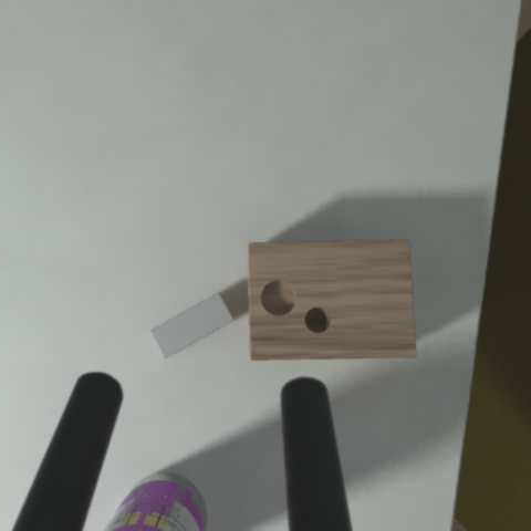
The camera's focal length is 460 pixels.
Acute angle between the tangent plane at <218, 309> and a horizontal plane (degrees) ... 0 deg
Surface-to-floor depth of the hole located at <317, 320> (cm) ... 1.5 centimetres
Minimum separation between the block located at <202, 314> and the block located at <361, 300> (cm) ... 1.0 centimetres
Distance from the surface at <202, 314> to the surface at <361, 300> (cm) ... 10.5 centimetres
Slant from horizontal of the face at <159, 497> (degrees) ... 90 deg
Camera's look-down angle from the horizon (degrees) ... 83 deg
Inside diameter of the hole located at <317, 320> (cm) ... 1.6 centimetres
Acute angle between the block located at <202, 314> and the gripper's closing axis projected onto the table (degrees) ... 30 deg
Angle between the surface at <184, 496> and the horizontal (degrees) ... 90 deg
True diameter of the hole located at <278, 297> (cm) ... 2.2 centimetres
